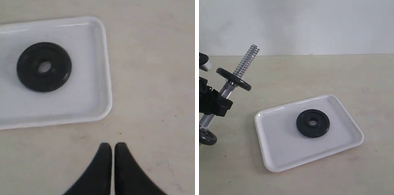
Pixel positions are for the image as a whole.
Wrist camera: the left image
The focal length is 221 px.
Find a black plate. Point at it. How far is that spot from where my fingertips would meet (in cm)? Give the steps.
Where the fingertips would meet: pixel (115, 157), depth ≈ 12.0 cm
Black plate: pixel (44, 67), depth ≈ 38.4 cm
Forward = object depth - fingertip depth = 38.4 - 12.0 = 26.4 cm
Right of the fingertips ≈ -12.3 cm
Down from the fingertips ≈ -8.6 cm
Straight-line distance = √(forward² + right² + down²) = √(26.4² + (-12.3)² + (-8.6)²) = 30.4 cm
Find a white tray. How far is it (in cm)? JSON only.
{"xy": [99, 103], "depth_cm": 36.1}
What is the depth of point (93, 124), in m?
0.353
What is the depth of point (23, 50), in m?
0.398
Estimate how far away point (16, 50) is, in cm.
39.9
